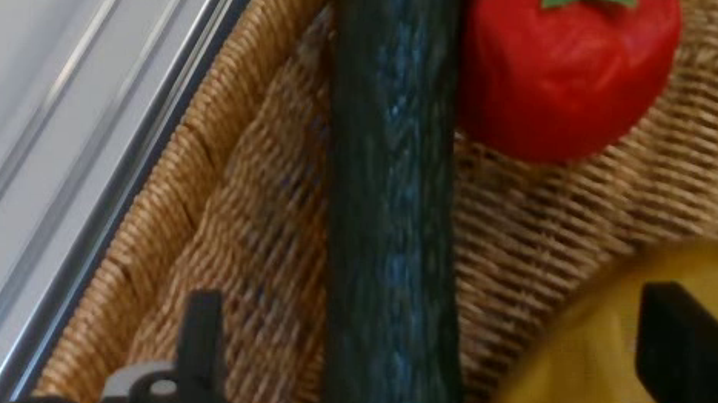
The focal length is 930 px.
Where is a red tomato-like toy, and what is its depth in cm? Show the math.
Location: (575, 17)
Edge pixels: (466, 24), (679, 37)
Apparent span = sqrt((679 - 466)^2 + (37 - 24)^2) = 213 px
True span ≈ 5.8 cm
Depth = focal length * true span / apparent span = 930 * 5.8 / 213 = 25.3 cm
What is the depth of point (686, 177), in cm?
29.7
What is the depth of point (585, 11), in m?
0.257
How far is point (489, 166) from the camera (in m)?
0.310
